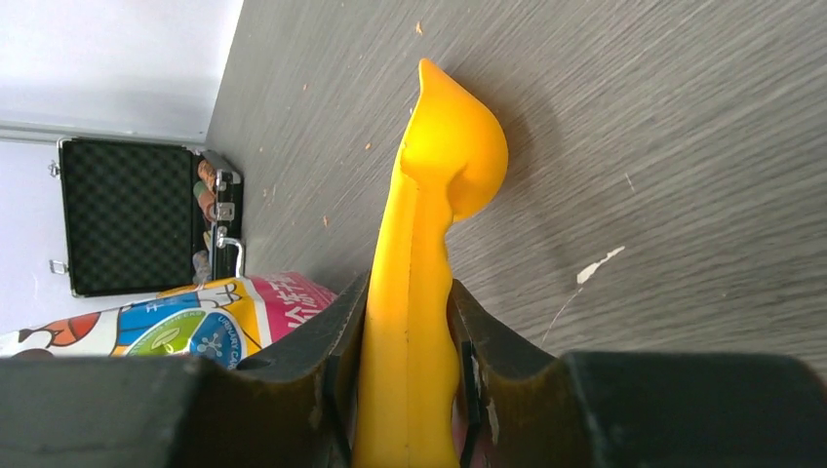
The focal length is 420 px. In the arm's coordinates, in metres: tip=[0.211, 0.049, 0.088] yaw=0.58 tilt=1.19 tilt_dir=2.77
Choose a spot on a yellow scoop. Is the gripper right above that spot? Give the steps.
Yellow scoop: pixel (452, 156)
Going straight down, the gripper lands at: (550, 270)
Offset right in the picture ~ -0.005 m
Offset up in the picture ~ 0.047 m
Picture right, in the arm's axes = (cos(yaw), sin(yaw)) = (cos(0.58), sin(0.58)) = (0.836, 0.548)
Picture up, in the arm's axes = (-sin(yaw), cos(yaw)) = (-0.548, 0.836)
Move = offset right * picture right + offset up * picture up = -0.005 * (0.836, 0.548) + 0.047 * (-0.548, 0.836) = (-0.030, 0.037) m
New position = tip + move = (0.211, 0.049) + (-0.030, 0.037) = (0.181, 0.086) m
Distance to move = sqrt((-0.030)**2 + 0.037**2) = 0.048 m
Lined up (within 0.02 m)? 0.048 >= 0.02, so no
